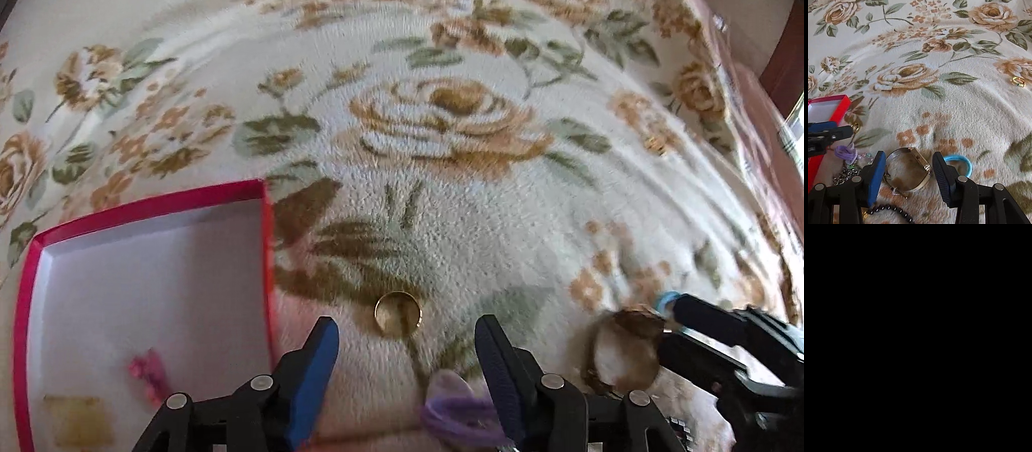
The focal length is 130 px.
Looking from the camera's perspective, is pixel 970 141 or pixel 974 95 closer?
pixel 970 141

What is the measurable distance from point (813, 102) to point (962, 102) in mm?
417

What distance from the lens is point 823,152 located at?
0.109m

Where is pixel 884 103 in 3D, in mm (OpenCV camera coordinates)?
(-66, -16, 235)

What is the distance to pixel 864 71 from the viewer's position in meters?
0.360

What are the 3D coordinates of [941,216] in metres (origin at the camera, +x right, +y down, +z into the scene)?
(0.025, 0.103, 0.097)

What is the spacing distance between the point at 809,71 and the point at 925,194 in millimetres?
670

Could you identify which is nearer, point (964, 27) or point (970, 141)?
point (970, 141)

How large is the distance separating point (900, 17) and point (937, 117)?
0.399m

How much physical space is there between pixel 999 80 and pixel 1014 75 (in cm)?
4.7

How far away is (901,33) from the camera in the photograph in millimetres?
404

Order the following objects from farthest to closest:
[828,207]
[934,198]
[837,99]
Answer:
[837,99]
[934,198]
[828,207]

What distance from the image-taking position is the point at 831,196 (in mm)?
53

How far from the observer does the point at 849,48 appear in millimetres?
415

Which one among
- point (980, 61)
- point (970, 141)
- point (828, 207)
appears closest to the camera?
point (828, 207)

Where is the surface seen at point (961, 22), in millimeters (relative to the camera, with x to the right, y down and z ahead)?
(151, -311, 353)

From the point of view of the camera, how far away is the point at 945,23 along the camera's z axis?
36.8 centimetres

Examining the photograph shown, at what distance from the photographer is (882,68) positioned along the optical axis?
1.077ft

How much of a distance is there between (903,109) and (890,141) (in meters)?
0.058

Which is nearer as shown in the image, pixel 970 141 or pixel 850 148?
pixel 970 141

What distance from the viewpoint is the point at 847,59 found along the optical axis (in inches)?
17.39

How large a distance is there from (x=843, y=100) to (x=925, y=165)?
231 mm

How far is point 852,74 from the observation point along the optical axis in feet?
1.242
